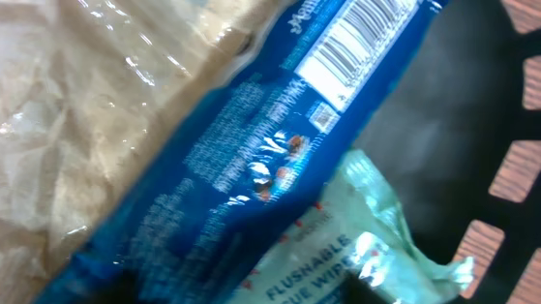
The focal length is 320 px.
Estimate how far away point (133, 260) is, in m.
0.08
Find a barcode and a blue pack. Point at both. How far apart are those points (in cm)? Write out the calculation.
Barcode: pixel (344, 56), depth ≈ 8.2 cm
Blue pack: pixel (236, 175), depth ≈ 7.8 cm
Difference across the image ≈ 4.2 cm
Depth difference = 8.2 − 7.8 = 0.4 cm
Straight-line distance = √(difference across the image² + depth difference²) = √(4.2² + 0.4²) = 4.2 cm
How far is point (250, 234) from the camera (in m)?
0.08
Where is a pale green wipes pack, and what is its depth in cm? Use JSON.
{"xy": [348, 236], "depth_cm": 8.3}
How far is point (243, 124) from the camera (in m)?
0.08
